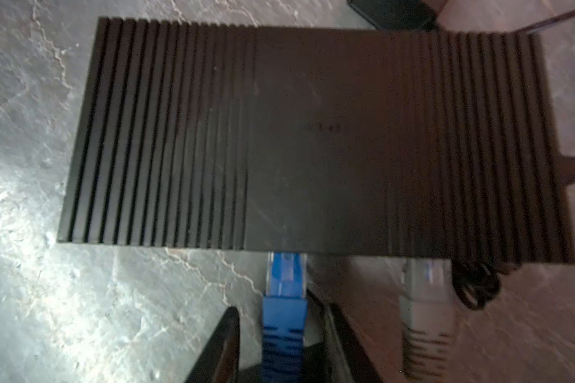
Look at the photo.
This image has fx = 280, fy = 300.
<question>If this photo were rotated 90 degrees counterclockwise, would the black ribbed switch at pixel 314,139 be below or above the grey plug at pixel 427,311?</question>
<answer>Below.</answer>
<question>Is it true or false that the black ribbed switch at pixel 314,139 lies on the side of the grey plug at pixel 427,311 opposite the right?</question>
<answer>True.</answer>
